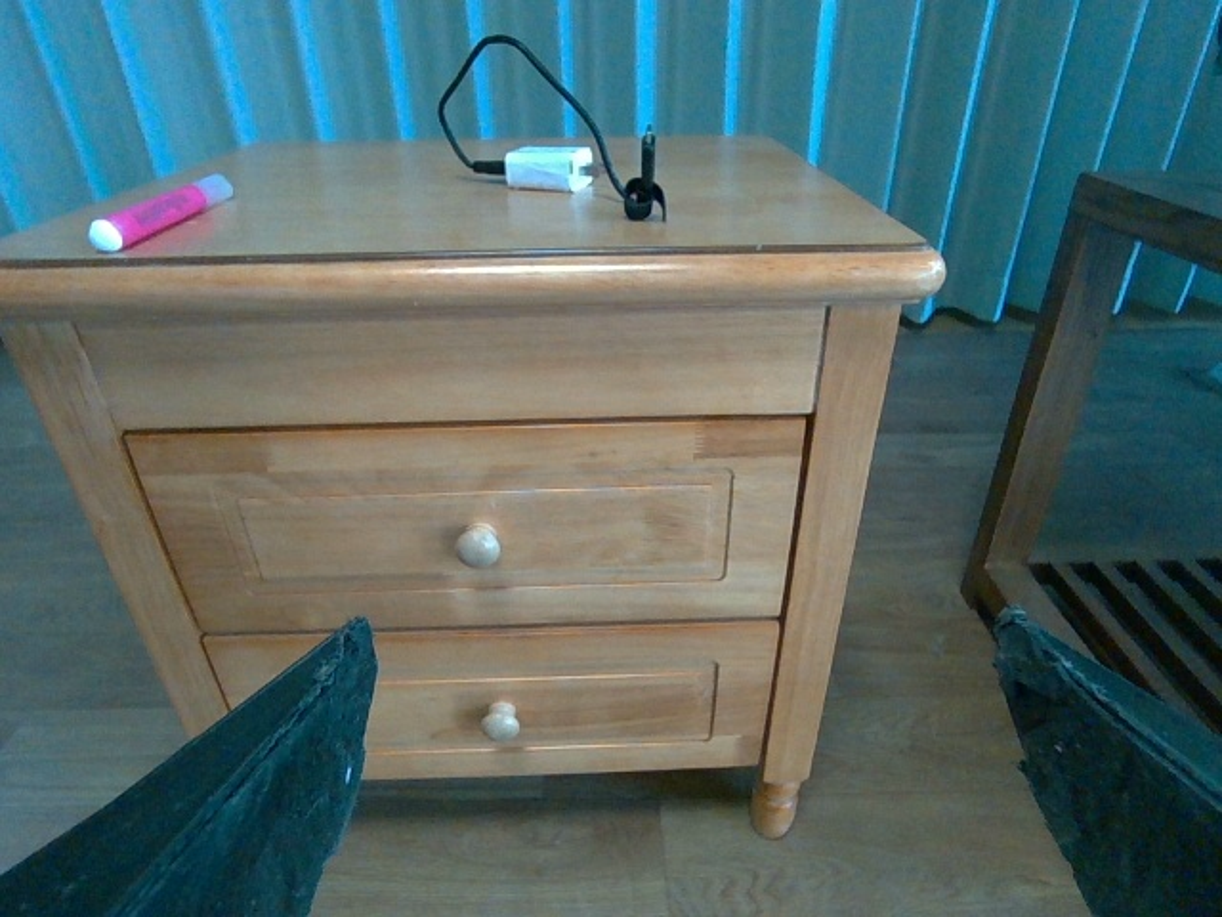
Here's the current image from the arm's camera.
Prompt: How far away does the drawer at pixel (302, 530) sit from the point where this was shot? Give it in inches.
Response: 17.4 inches.

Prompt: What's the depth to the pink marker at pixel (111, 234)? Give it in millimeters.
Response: 363 millimeters.

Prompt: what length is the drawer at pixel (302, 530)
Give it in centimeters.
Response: 36.9 centimeters.

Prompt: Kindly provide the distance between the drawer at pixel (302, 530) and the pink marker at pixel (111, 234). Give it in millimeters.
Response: 180 millimeters.

